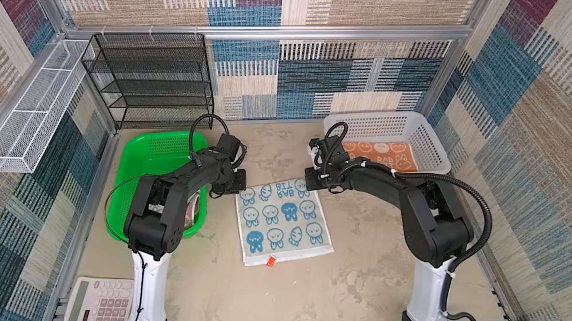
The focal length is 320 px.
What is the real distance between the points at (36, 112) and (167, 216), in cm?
48.3
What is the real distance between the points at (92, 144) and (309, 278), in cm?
84.7
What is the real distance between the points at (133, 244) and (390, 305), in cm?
65.2
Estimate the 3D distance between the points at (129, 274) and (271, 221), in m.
0.456
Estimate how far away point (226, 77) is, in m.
1.120
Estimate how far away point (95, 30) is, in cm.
94.0
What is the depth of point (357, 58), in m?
1.068
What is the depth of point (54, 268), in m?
0.897
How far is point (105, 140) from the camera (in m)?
1.232
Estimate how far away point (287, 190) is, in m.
1.019
